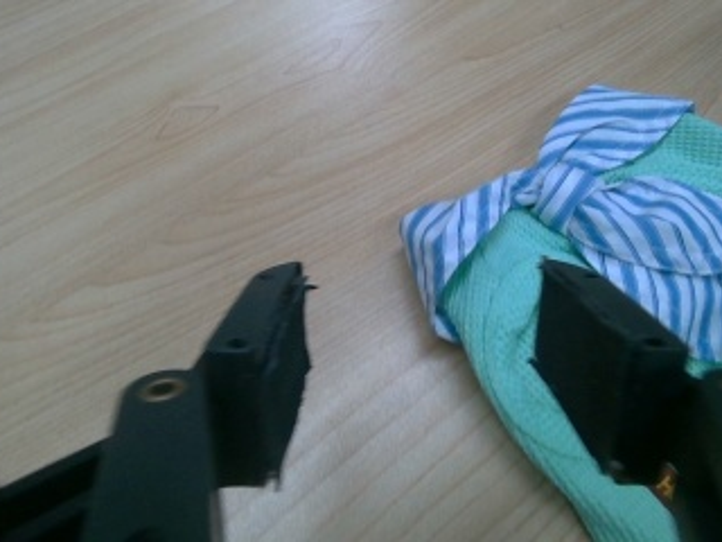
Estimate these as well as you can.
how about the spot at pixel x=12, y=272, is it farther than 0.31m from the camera No.
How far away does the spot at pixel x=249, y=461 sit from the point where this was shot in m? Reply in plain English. The spot at pixel x=249, y=461 sits about 0.074m away.
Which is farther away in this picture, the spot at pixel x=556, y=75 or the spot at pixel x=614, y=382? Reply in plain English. My answer is the spot at pixel x=556, y=75.
